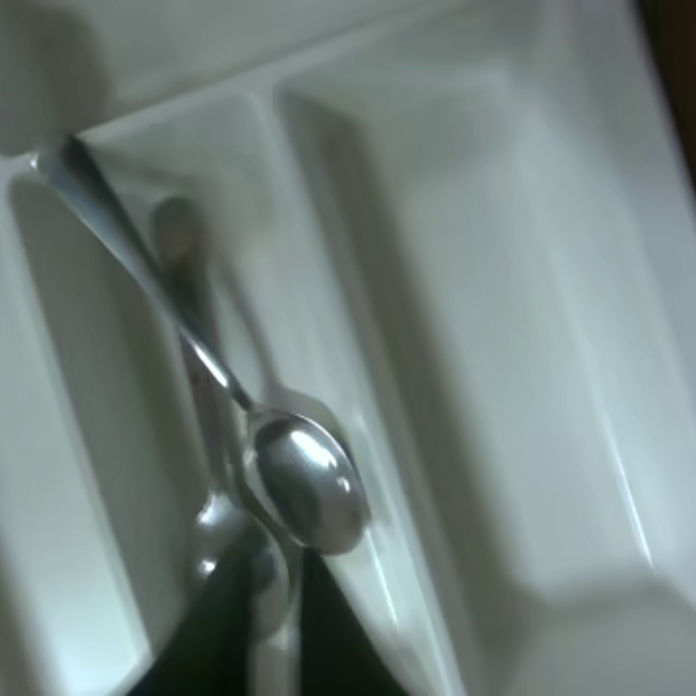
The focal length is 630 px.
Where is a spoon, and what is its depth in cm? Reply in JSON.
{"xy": [304, 484], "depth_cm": 25.1}
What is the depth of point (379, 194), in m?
0.26
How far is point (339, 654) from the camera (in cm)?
6.2
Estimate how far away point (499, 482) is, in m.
0.25
